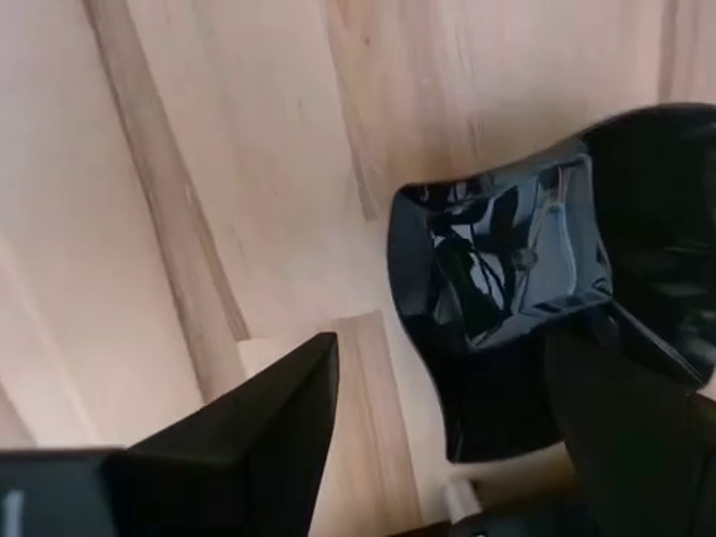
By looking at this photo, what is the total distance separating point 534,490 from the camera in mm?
190

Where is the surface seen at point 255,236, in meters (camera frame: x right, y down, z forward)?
(-0.029, -0.009, 0.141)

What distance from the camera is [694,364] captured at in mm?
132

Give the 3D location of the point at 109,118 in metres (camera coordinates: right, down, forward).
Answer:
(-0.061, -0.037, 0.126)

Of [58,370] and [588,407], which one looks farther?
[58,370]

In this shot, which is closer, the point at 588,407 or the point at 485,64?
the point at 588,407

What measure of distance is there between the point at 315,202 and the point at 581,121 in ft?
0.265

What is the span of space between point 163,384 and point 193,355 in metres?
0.014

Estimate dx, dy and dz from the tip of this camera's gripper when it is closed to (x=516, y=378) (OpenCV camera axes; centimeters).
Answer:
(2.7, 1.2, 3.0)

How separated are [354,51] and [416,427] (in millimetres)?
125

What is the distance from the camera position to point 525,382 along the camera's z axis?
5.43 inches

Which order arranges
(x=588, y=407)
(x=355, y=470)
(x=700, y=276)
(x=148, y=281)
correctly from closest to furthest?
(x=588, y=407), (x=700, y=276), (x=148, y=281), (x=355, y=470)

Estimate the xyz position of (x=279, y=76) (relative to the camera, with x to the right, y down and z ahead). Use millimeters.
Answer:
(-20, -49, 126)

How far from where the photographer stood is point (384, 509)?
18.6 cm

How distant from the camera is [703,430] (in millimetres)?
59

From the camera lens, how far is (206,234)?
13.9 centimetres

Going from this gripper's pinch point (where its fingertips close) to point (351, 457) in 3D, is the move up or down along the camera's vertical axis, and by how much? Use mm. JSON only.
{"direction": "down", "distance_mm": 48}

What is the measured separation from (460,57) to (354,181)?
0.044 metres

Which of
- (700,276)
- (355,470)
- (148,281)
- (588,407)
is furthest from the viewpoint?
(355,470)

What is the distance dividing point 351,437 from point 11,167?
127mm

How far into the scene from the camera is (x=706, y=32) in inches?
5.09

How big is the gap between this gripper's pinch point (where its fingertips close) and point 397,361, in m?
0.055

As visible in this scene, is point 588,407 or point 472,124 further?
point 472,124

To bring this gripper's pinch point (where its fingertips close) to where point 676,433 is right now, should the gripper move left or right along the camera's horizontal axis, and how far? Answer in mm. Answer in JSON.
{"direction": "right", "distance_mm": 22}

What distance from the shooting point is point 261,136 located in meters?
0.130

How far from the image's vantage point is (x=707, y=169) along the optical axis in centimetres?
10.9

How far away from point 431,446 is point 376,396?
33 millimetres
